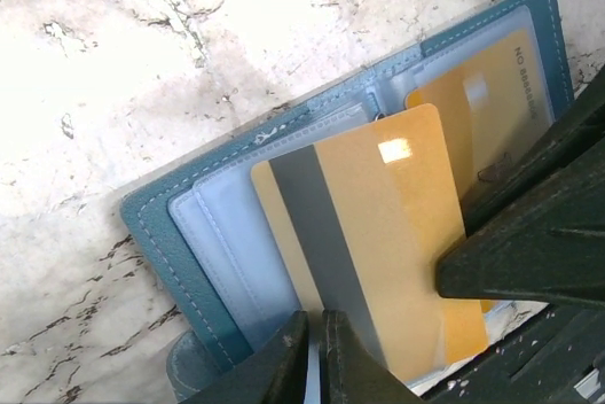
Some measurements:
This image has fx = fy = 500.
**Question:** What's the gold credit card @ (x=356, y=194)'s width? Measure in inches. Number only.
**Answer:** 2.1

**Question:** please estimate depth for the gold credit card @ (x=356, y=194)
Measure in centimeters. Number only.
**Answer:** 14.0

